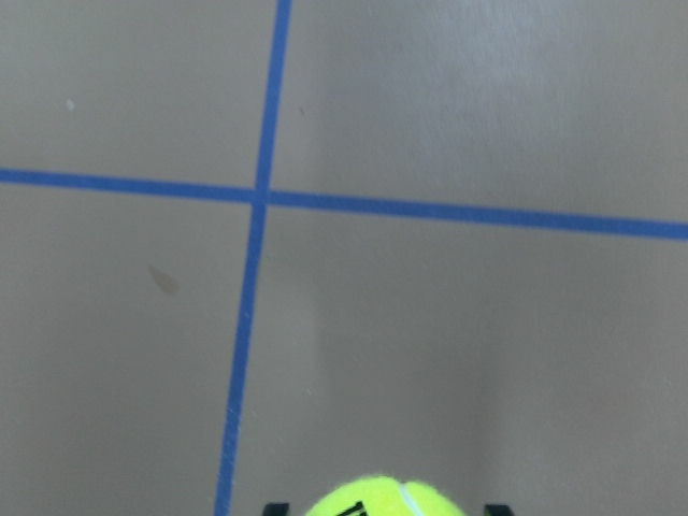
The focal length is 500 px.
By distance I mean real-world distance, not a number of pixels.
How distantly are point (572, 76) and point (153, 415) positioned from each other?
340 mm

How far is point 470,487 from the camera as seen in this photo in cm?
29.1

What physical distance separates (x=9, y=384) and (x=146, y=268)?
128 millimetres

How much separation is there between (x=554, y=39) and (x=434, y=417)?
0.24 metres

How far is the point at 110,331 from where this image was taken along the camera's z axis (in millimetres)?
333

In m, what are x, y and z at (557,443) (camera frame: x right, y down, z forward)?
(0.123, 0.108, 0.287)

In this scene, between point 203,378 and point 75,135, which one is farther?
point 75,135

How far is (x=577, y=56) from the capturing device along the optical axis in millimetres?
302

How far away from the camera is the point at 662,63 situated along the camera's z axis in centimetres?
29.4

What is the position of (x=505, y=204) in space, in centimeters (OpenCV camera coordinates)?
(9.8, -3.1, 30.1)

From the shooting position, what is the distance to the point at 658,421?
0.918ft

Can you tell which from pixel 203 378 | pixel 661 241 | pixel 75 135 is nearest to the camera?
pixel 661 241

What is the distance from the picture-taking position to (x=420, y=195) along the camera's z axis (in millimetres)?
309

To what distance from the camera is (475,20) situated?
12.31 inches

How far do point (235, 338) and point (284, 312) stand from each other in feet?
0.12

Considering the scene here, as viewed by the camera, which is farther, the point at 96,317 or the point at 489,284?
the point at 96,317

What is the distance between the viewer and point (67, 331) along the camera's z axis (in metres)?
0.34

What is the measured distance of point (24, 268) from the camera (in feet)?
1.14

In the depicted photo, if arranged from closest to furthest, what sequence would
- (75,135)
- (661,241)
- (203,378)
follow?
(661,241)
(203,378)
(75,135)

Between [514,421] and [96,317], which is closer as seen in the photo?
[514,421]

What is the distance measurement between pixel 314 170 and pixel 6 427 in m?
0.27

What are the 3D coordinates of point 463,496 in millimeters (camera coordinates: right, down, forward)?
(70, 141, 292)

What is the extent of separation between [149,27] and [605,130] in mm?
308
